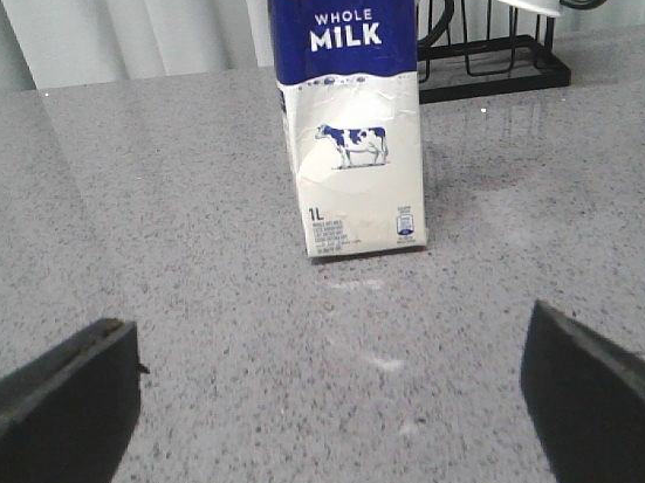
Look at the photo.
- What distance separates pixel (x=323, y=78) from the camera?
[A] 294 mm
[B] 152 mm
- [A]
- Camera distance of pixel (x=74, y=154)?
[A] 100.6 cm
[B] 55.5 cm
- [B]
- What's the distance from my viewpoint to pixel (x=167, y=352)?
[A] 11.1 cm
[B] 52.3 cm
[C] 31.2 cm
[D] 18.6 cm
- [C]
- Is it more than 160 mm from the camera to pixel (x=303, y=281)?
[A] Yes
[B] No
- [A]
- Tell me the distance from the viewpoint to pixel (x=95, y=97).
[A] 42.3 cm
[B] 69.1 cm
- [B]
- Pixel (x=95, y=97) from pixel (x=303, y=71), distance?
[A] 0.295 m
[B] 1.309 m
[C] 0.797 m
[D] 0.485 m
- [D]
